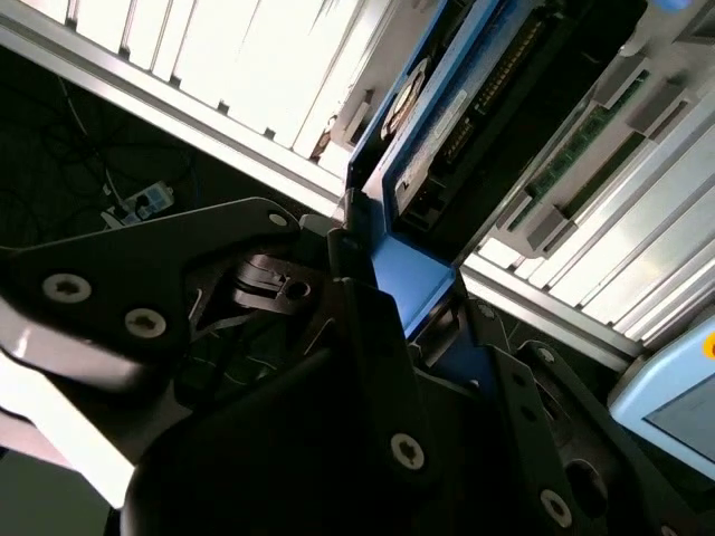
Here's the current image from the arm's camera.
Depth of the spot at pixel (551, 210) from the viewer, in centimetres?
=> Approximately 35.4 cm.
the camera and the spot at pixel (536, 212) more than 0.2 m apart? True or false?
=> True.
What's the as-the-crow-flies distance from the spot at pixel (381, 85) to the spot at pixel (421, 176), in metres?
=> 0.219 m or so.
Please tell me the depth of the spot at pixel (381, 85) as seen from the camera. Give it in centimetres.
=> 31.9 cm from the camera.
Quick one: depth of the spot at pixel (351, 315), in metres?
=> That's 0.087 m.
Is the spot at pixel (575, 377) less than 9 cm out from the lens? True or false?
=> False.
